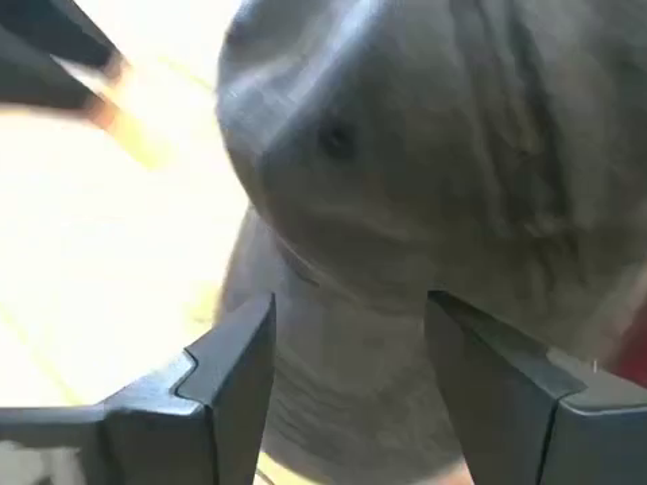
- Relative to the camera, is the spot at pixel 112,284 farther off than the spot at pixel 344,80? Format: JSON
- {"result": true}
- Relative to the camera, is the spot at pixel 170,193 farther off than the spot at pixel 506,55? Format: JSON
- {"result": true}
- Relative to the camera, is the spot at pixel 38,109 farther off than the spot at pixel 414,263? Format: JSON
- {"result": true}
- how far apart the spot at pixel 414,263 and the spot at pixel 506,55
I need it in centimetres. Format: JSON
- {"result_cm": 5.2}
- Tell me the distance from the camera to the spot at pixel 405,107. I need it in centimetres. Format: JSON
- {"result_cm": 9.6}
